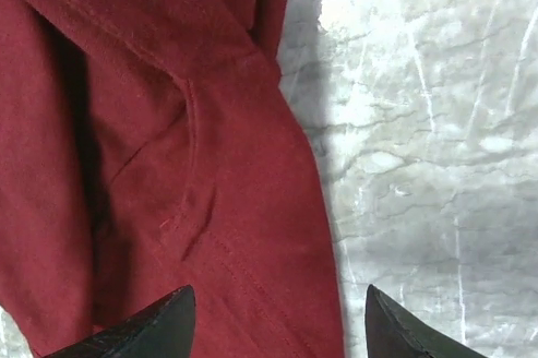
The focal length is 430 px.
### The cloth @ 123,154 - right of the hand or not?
No

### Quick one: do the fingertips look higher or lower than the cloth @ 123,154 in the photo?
Lower

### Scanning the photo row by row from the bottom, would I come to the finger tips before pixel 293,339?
No

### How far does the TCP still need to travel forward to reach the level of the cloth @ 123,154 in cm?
6.4 centimeters

